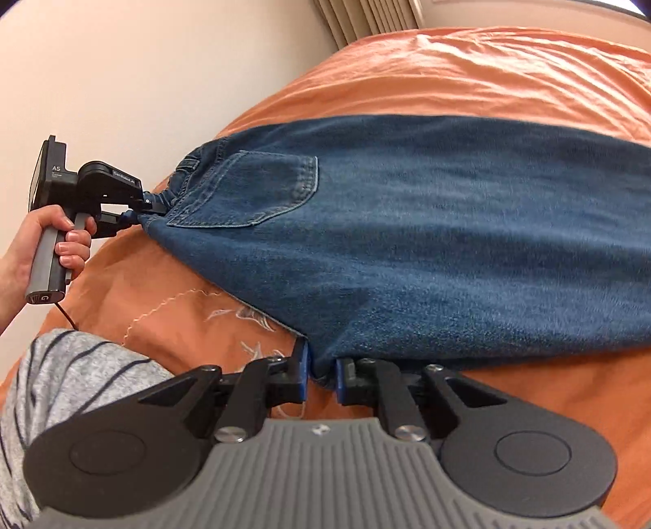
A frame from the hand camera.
[request] How far into the scene is the orange bedsheet seen at (x=509, y=73), counting from the camera?
1) 67.8 cm
2) 16.1 cm
3) 33.1 cm
4) 7.9 cm
[reply] 3
[request] How far into the scene is the pants seen at (x=326, y=358), counting from the camera?
1) 13.2 cm
2) 21.6 cm
[reply] 1
[request] How far into the scene is the point at (x=274, y=44), counting from the camera?
1) 55.1 cm
2) 109.1 cm
3) 27.8 cm
4) 216.2 cm
[reply] 2
[request] How far into the scene is the point at (x=88, y=266), counting from the camera?
1) 134.6 cm
2) 35.4 cm
3) 69.0 cm
[reply] 2
[request] How far into the scene is the point at (x=440, y=462), counting from the camera?
1) 4.7 cm
2) 1.2 cm
3) 3.0 cm
4) 1.9 cm
[reply] 1
[request] How far into the scene is the point at (x=386, y=130), counting from the camera?
1) 29.8 cm
2) 18.6 cm
[reply] 1
[request] Tell me the distance between the camera and the point at (x=578, y=351).
1) 10.6 cm
2) 19.9 cm
[reply] 1
